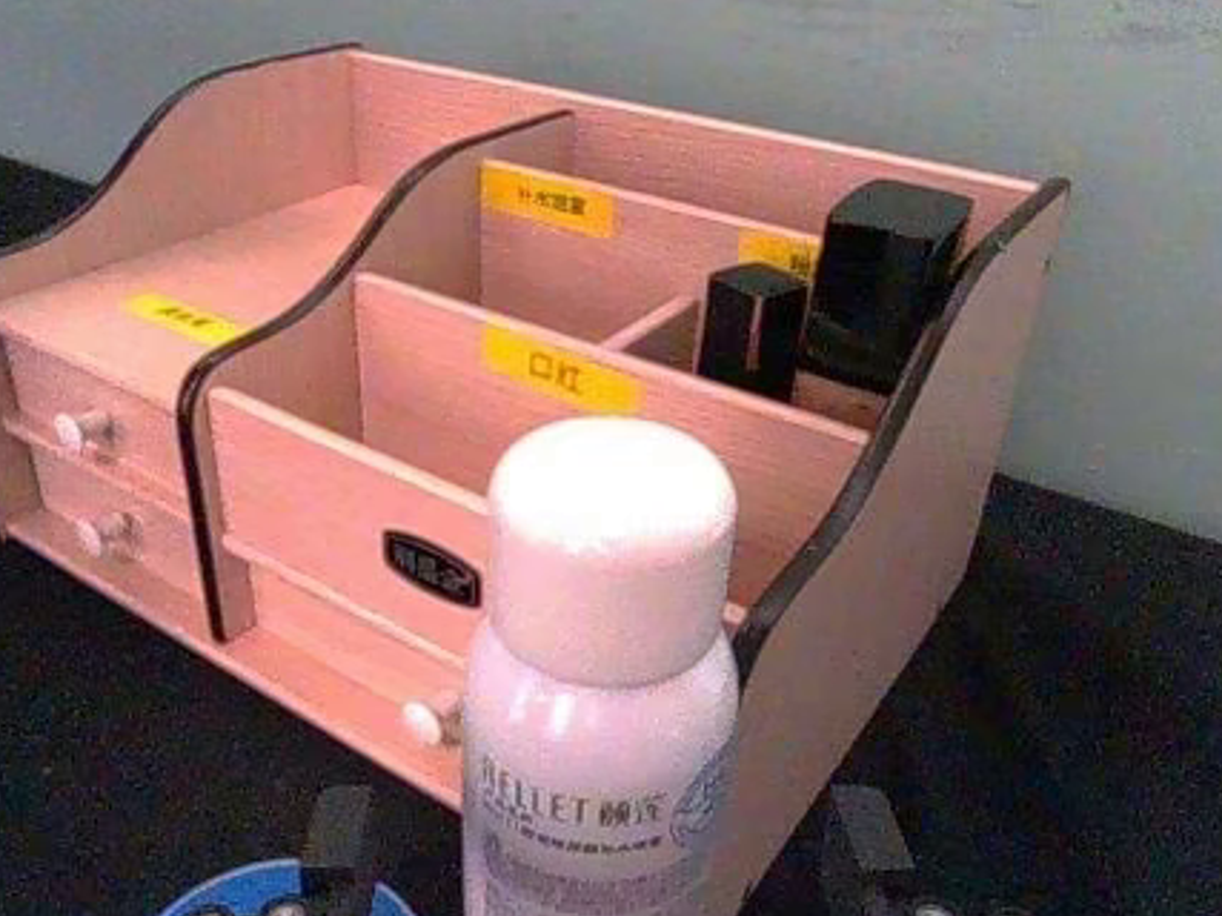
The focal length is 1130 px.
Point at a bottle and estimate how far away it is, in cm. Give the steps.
Pixel: (602, 682)
Edges: (465, 735), (731, 735)
Size in pixels = 731 - 465 = 266 px
Real size ≈ 4.1 cm
Depth = focal length × real size / size in pixels = 1130 × 4.1 / 266 = 17.4 cm
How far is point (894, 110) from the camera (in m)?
0.42
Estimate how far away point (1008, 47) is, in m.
0.39
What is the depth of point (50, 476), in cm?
37.8
